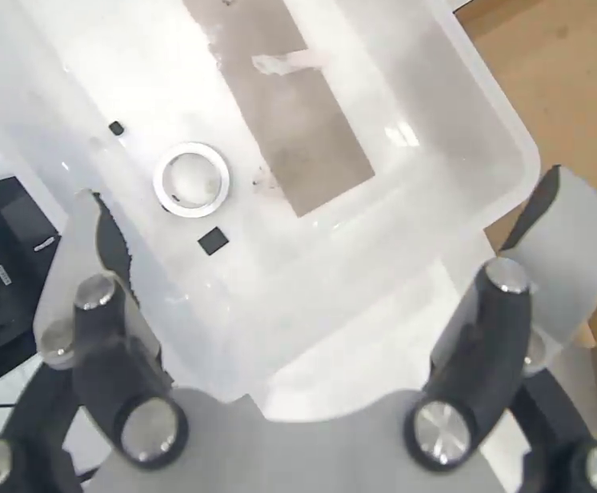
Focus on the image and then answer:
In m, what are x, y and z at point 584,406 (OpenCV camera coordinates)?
(0.233, 0.131, 0.325)

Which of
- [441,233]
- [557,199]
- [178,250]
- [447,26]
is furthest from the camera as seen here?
[178,250]

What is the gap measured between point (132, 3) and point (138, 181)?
11.6 cm

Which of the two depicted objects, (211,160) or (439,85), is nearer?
(439,85)

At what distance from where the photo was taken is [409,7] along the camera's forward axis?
0.548ft

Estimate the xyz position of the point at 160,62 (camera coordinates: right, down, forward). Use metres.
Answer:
(-0.090, -0.119, 0.232)

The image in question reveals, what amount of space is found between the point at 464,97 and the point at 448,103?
0.059 feet

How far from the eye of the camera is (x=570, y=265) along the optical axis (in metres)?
0.085

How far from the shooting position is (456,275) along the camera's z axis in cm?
28.7

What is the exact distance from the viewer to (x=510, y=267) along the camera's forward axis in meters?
0.082

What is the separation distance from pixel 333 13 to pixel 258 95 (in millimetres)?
75

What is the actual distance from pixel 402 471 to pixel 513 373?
0.093 ft

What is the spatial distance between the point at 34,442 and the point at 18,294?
0.852 m

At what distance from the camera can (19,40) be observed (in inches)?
8.72

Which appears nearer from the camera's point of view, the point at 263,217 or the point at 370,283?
the point at 370,283

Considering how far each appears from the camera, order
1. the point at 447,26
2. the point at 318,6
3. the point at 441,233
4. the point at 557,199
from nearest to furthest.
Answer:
the point at 557,199 < the point at 447,26 < the point at 441,233 < the point at 318,6

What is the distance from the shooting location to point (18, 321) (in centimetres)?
77.5

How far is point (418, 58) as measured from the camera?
195mm

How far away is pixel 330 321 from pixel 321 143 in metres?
0.124

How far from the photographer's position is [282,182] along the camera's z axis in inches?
10.20

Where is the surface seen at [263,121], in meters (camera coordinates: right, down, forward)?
(-0.023, -0.083, 0.247)

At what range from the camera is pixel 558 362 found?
312 millimetres

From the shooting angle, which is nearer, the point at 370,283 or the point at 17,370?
the point at 370,283
